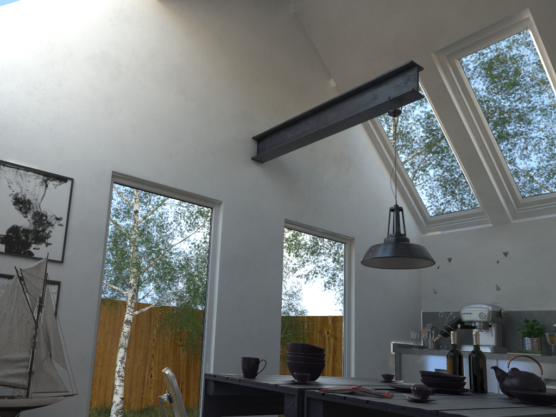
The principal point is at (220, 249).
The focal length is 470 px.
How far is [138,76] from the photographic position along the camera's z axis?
3.63 m

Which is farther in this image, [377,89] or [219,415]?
[377,89]

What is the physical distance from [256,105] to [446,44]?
1720 mm

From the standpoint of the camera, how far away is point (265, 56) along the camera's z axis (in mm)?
4461

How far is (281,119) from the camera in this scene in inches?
176

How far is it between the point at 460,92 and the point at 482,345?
2365mm

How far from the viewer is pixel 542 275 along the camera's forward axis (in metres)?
4.47

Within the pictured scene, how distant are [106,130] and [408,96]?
2.05 meters

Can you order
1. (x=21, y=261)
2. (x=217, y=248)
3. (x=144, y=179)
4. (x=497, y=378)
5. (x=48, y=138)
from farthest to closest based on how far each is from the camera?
(x=217, y=248) → (x=144, y=179) → (x=48, y=138) → (x=21, y=261) → (x=497, y=378)

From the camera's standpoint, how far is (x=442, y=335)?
15.7 feet

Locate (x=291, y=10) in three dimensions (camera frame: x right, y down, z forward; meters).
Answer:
(0.75, -2.40, 4.76)

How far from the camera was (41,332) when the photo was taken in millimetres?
2547

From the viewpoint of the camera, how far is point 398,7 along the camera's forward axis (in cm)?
418

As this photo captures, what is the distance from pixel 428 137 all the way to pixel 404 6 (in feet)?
4.47

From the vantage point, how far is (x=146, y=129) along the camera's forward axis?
11.8 feet

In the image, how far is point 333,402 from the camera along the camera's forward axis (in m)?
2.07

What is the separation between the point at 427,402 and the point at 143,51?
311 centimetres

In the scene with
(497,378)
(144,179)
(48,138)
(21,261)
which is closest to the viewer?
(497,378)

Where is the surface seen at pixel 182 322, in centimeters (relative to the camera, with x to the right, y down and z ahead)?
(-29, 57, 369)

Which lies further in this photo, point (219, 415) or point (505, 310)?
point (505, 310)

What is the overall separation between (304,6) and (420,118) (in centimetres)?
162

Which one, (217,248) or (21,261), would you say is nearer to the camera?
(21,261)

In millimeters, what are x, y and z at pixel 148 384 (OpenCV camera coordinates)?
(-526, 983, 3456)
